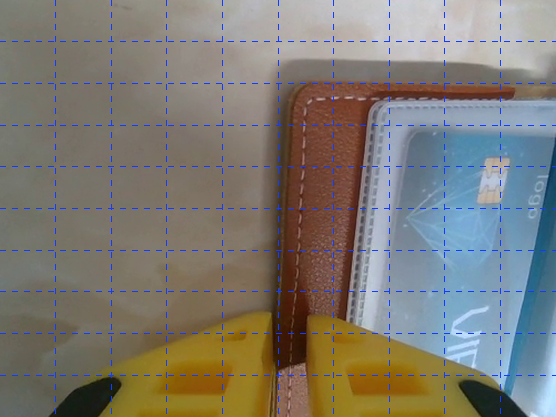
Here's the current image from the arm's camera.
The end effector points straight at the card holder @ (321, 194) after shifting 6 millimetres to the right and 31 millimetres up.
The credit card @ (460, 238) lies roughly 44 millimetres from the fingertips.
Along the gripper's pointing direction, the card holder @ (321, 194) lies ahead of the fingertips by 6 millimetres.
